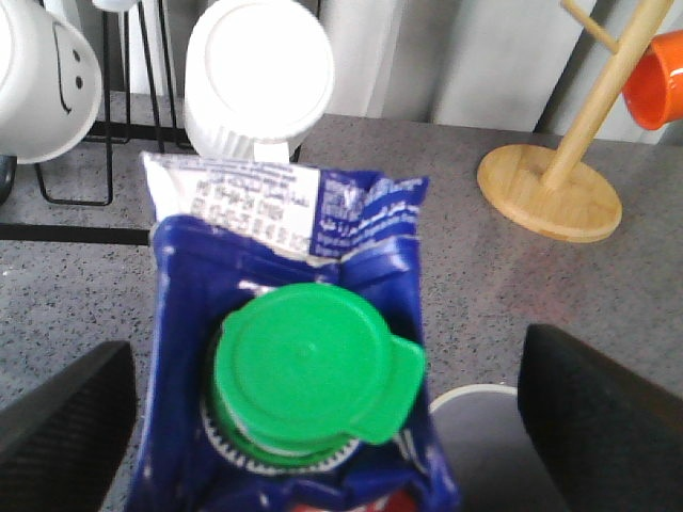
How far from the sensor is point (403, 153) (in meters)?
0.499

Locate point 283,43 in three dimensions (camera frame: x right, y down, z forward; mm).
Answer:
(-30, -97, 269)

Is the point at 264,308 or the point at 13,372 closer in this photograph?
the point at 264,308

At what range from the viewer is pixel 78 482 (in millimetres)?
79

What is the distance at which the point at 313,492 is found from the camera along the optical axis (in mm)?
83

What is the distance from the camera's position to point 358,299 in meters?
0.094

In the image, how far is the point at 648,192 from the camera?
49.6cm

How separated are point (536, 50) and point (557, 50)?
0.063 feet

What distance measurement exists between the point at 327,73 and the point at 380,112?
270 mm

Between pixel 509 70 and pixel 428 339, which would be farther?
pixel 509 70

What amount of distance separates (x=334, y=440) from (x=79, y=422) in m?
0.038

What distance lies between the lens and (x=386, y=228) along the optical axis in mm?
104

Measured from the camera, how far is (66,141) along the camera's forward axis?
31.3cm

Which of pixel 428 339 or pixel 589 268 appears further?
pixel 589 268

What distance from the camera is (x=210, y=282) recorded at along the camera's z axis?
0.319 feet

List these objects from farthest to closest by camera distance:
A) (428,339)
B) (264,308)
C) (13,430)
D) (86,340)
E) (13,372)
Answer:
(428,339), (86,340), (13,372), (264,308), (13,430)

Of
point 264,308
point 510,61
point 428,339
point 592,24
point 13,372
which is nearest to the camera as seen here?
point 264,308

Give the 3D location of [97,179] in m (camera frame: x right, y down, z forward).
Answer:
(-0.183, -0.040, 0.393)

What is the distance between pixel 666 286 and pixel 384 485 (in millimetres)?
398

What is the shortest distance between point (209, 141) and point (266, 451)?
247 mm

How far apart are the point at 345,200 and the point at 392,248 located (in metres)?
0.017

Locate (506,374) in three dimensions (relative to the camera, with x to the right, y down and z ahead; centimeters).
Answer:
(10.2, 8.9, 32.8)

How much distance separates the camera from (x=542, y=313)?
1.209 feet
